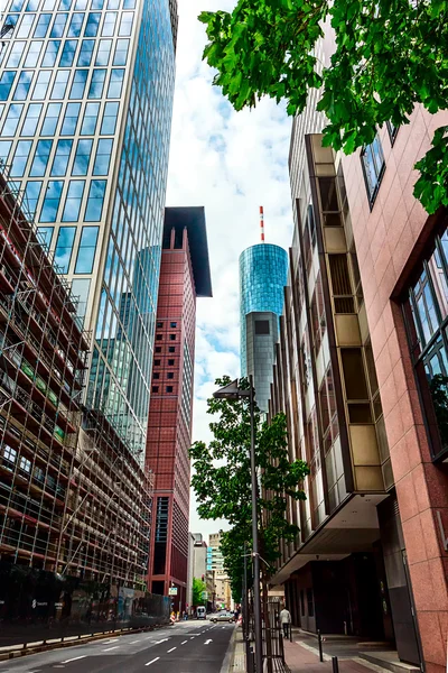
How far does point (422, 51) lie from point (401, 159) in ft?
23.4

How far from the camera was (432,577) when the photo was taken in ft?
34.8

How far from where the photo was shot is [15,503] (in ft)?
77.5

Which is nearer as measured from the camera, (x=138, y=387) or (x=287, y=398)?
(x=287, y=398)

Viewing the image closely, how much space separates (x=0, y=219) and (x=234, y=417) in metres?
17.9

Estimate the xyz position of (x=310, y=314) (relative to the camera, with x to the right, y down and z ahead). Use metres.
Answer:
(3.90, -0.98, 21.58)

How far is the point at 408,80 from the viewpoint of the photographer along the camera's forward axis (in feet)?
16.9

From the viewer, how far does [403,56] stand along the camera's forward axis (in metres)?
5.75

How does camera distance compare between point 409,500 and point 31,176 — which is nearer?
point 409,500

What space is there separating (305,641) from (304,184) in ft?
75.8

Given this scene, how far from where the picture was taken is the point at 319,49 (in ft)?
87.6

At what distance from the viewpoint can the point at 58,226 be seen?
137 feet

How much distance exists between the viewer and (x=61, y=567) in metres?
30.2

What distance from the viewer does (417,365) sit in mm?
12078

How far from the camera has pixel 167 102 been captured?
7425 centimetres

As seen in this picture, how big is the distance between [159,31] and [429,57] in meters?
77.4

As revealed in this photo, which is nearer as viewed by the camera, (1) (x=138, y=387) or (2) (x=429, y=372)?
(2) (x=429, y=372)

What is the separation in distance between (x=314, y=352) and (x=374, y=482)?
284 inches

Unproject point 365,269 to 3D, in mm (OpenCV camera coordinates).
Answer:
(4531, -2131, 15367)

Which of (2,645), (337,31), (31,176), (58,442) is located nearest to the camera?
(337,31)

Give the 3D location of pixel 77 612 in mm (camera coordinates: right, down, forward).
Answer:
(-7295, 13780, 23984)

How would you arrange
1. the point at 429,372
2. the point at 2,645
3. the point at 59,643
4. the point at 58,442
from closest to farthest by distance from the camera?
the point at 429,372
the point at 2,645
the point at 59,643
the point at 58,442

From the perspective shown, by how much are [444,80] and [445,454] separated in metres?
7.72
